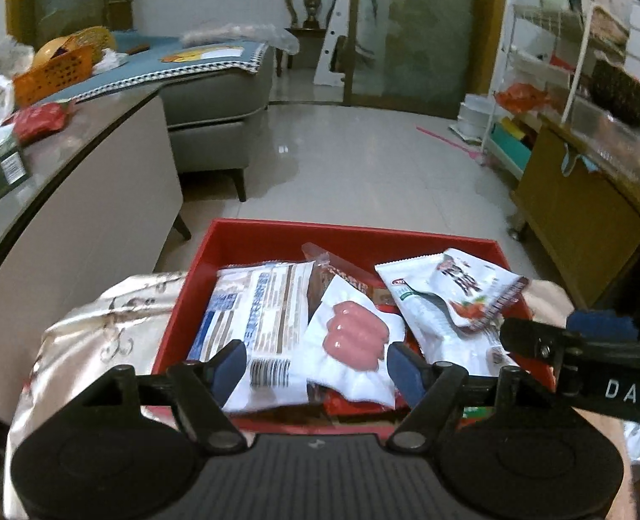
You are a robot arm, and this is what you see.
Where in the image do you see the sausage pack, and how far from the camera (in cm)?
351,339, 19 cm
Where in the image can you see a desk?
82,150
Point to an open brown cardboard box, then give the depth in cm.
No open brown cardboard box in this image
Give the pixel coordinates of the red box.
229,251
